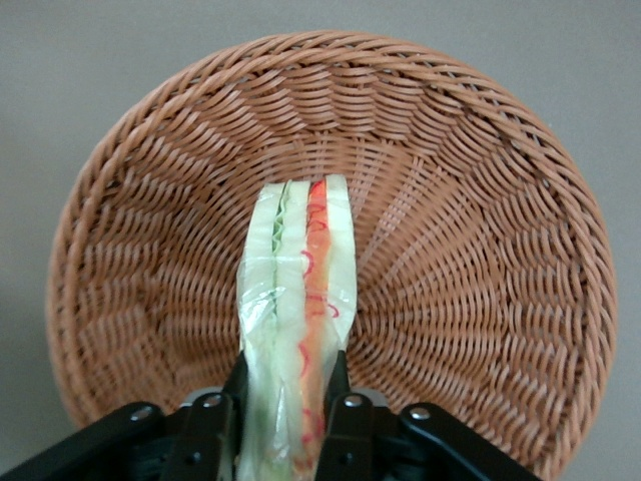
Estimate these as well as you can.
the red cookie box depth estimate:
red cookie box not found
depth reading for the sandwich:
5.9 in
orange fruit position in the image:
orange fruit not visible
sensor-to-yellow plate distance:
not in this picture
